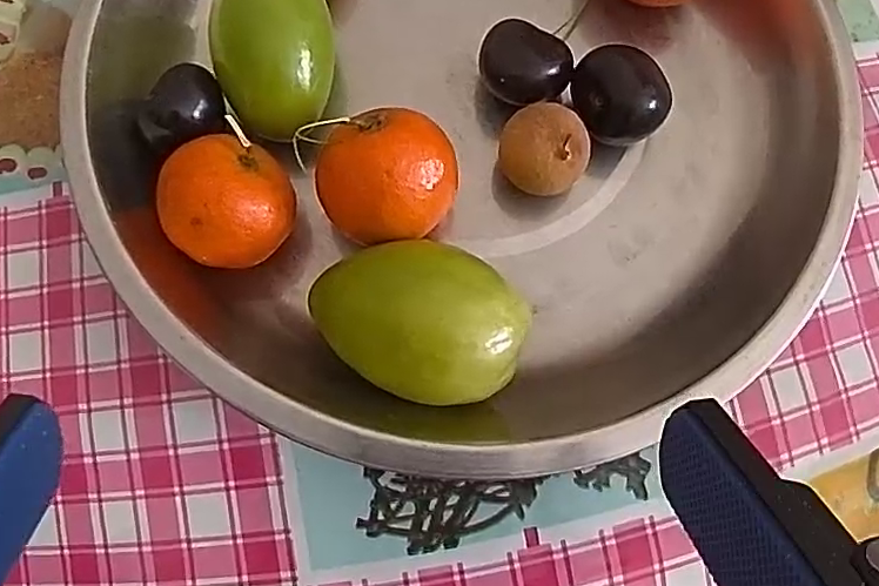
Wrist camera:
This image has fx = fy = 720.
Q1. Distance of the green oval fruit @ [423, 317] from the lens (inches)? Tell me briefly.
A1. It's 6.4 inches away.

Q2. Distance of the dark cherry @ [619, 89] from the lens (inches)? Tell me briefly.
A2. It's 7.5 inches away.

Q3. Distance of the steel bowl from the lens (inches)? Tell me briefly.
A3. It's 7.6 inches away.

Q4. What does the green oval fruit @ [423, 317] measure across (inches)? Tell me briefly.
A4. About 1.5 inches.

Q5. Determine the length of the green oval fruit @ [423, 317]. (in inches) Tell me briefly.
A5. Roughly 2.1 inches at its longest.

